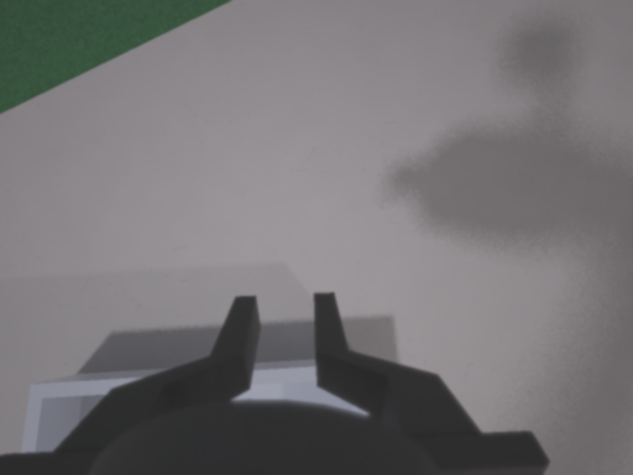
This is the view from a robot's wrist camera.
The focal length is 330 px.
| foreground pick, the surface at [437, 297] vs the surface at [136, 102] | The surface at [437, 297] |
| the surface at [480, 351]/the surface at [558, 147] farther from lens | The surface at [558, 147] |
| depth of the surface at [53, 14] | 1175 mm |
